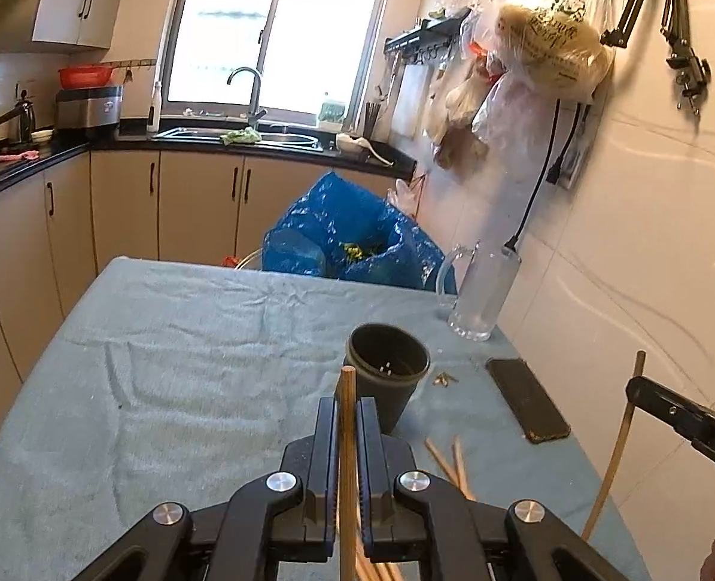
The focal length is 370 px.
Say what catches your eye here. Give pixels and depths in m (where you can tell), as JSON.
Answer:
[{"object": "dark empty cup", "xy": [388, 378], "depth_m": 0.313}, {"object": "glass mug", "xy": [481, 291]}, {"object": "black phone", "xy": [528, 398], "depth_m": 0.469}, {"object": "blue bag", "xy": [350, 237], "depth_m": 0.922}]

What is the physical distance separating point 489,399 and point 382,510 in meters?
0.45

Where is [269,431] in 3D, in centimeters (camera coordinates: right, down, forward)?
(-8.8, 14.0, 34.1)

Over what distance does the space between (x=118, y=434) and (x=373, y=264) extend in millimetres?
551

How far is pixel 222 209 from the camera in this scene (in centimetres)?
145.4

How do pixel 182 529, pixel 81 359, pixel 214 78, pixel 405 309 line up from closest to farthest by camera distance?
1. pixel 182 529
2. pixel 81 359
3. pixel 405 309
4. pixel 214 78

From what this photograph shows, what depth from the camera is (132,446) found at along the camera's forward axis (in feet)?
0.90

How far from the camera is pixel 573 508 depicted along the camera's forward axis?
0.31 metres

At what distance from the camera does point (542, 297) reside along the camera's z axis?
0.70 metres

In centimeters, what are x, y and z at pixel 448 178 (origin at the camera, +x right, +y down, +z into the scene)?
(30.9, -38.5, 118.9)

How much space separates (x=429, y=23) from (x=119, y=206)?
4.839ft

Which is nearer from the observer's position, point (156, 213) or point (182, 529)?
point (182, 529)

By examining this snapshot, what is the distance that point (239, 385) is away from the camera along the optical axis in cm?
38.6

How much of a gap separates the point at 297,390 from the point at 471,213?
2.668 feet

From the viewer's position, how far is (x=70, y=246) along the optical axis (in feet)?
3.89

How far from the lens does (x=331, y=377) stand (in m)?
0.44

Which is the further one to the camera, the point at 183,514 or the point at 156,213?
the point at 156,213

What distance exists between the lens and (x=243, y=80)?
5.750ft
